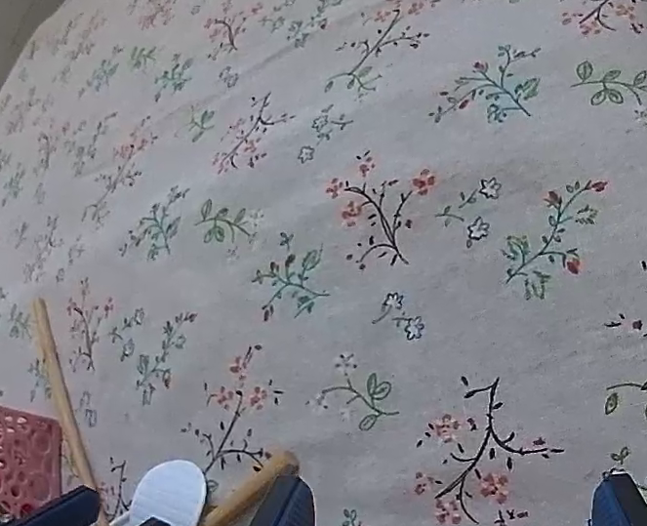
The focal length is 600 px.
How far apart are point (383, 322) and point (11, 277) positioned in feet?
1.123

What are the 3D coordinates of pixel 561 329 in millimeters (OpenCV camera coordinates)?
(86, 23, 205)

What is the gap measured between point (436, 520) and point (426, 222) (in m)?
0.122

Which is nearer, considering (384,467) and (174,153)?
(384,467)

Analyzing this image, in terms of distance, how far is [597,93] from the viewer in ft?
0.754

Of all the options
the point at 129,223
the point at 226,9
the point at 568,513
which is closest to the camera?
the point at 568,513

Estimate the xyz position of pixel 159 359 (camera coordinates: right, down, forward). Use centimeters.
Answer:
(-8.9, 4.9, 30.9)

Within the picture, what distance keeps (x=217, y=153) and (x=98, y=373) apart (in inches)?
5.70

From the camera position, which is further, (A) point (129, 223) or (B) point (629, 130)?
(A) point (129, 223)

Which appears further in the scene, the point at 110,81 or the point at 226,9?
the point at 110,81

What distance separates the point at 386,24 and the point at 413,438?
220 millimetres

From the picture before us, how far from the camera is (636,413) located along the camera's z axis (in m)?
0.179

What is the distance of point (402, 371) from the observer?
0.233m

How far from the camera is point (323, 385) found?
25.0 centimetres

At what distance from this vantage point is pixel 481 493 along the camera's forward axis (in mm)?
200

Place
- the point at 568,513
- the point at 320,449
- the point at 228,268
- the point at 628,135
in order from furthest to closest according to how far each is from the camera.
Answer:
1. the point at 228,268
2. the point at 320,449
3. the point at 628,135
4. the point at 568,513

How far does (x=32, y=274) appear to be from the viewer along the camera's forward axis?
42.0cm

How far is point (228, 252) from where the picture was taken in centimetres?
30.9

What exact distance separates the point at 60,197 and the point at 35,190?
0.170 ft

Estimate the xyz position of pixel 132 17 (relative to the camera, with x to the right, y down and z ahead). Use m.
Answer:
(-0.179, -0.220, 0.488)

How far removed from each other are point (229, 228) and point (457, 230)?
127 mm

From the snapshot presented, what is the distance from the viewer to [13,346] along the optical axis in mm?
400

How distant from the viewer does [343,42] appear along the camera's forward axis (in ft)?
1.073
